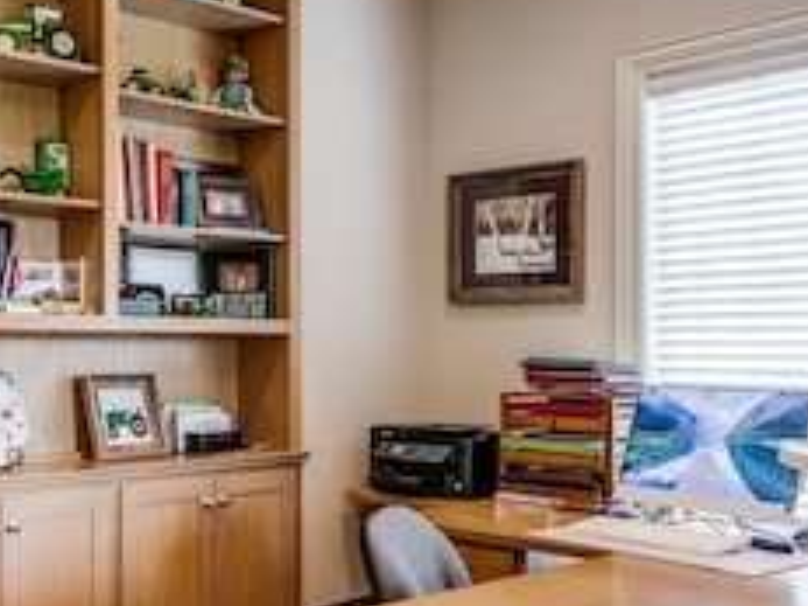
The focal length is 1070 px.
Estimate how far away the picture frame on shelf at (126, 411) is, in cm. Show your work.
Edge pixels: (79, 415), (163, 415)
Actual span ≈ 28.1 cm
Span in pixels = 163 − 79 = 84 px
Depth = focal length × actual span ÷ span in pixels = 1070 × 28.1 ÷ 84 = 357.9 cm
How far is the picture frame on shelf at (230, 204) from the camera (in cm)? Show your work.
Edge pixels: (199, 201), (260, 201)
Actual span ≈ 21.4 cm
Span in pixels = 260 − 199 = 61 px
Depth = focal length × actual span ÷ span in pixels = 1070 × 21.4 ÷ 61 = 375.4 cm
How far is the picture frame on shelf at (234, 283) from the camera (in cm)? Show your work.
Edge pixels: (204, 283), (271, 283)
Actual span ≈ 24.4 cm
Span in pixels = 271 − 204 = 67 px
Depth = focal length × actual span ÷ span in pixels = 1070 × 24.4 ÷ 67 = 389.7 cm
